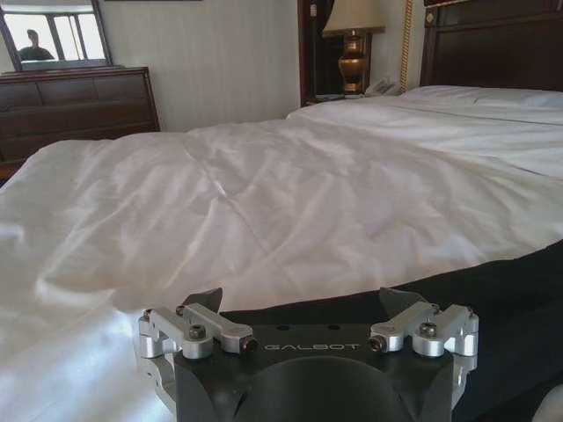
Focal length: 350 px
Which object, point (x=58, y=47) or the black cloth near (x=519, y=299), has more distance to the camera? point (x=58, y=47)
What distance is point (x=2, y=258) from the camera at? approximately 52.1 centimetres
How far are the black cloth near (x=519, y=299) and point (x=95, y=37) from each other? approximately 341.6 centimetres
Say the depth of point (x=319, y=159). approximately 94.8 centimetres
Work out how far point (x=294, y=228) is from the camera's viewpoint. approximately 58.5 centimetres
